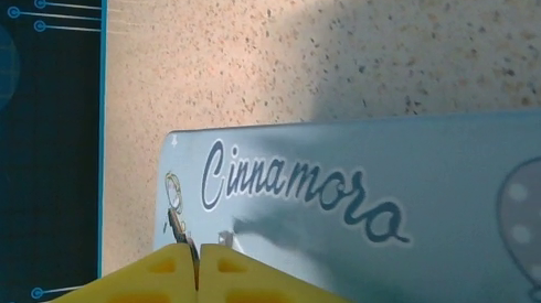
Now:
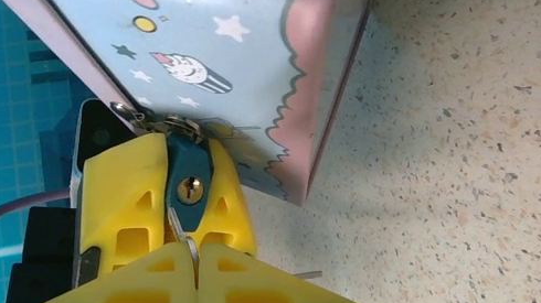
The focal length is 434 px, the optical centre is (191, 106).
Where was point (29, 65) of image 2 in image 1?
out of view
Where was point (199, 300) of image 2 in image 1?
on the gripper
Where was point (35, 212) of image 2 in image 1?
moved
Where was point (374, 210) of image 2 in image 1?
out of view
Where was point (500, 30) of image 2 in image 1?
out of view
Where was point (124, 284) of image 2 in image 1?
on the gripper
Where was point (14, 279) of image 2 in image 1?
moved
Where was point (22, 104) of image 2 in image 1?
out of view
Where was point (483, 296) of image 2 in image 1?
out of view
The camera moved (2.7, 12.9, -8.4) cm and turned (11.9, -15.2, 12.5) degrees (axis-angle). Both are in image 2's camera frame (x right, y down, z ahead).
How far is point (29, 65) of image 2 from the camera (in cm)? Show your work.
Same point in image 1: out of view, so can't triangulate
Depth ≈ 78.1 cm
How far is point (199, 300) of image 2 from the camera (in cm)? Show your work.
Same point in image 1: it moves with the camera, so can't triangulate
Depth ≈ 6.8 cm
